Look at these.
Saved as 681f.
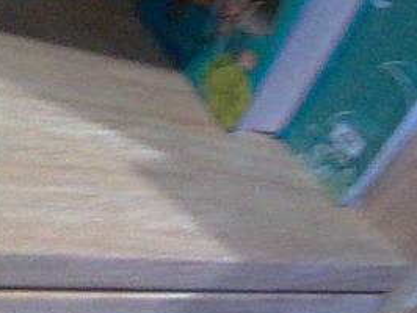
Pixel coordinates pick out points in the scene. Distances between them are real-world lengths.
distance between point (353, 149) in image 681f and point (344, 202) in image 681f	3 cm.
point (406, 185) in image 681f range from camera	32 cm.
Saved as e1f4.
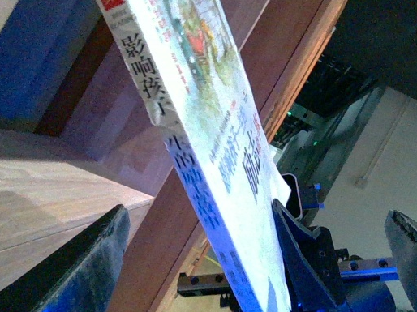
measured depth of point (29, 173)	52 cm.
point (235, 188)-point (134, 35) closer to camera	Point (134, 35).
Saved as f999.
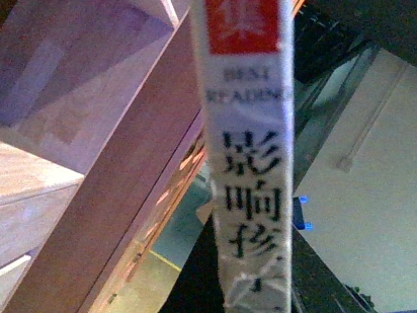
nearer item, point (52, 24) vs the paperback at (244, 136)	The paperback at (244, 136).
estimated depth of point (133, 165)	80 cm.
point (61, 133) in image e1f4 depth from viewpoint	82 cm.
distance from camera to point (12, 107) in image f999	74 cm.
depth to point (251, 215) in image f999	5 cm.
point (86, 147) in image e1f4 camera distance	80 cm.
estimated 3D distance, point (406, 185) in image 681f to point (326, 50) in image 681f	8 cm.
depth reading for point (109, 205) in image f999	80 cm.
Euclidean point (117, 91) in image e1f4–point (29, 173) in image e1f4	32 cm.
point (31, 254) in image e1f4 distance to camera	38 cm.
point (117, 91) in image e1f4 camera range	78 cm.
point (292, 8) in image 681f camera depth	32 cm.
